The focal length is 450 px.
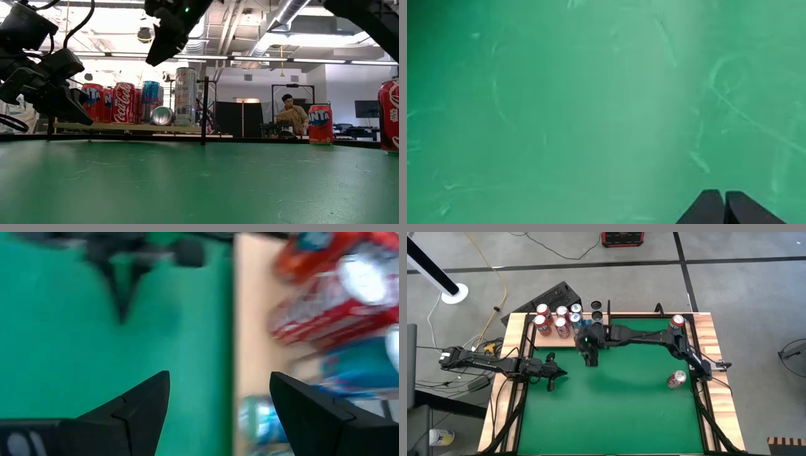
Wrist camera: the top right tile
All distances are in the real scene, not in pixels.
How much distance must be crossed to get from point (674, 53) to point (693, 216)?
0.410 ft

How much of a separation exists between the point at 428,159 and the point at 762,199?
0.124 metres

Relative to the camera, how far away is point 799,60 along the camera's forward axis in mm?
191

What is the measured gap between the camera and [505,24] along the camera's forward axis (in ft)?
0.740

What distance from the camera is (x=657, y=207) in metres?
0.154

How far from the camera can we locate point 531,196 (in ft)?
0.536

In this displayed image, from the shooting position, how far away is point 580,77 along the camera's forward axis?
0.198 meters

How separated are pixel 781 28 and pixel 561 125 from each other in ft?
0.366

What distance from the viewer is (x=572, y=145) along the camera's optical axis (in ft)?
0.576

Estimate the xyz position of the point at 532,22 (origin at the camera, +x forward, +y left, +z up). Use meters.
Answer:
(0.225, 0.034, 0.042)

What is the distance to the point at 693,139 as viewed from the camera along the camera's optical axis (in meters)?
0.171

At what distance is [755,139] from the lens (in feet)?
0.549

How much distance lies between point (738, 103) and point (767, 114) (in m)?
0.013

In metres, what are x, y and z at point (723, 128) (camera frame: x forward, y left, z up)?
(0.172, -0.046, -0.006)

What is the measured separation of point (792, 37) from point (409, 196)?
17.1cm

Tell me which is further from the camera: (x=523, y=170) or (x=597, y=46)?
(x=597, y=46)

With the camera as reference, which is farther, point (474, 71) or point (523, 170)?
point (474, 71)

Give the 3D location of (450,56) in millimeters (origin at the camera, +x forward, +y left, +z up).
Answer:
(215, 68, 24)

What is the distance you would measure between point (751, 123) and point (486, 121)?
10.5 centimetres

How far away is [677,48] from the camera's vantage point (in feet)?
0.668
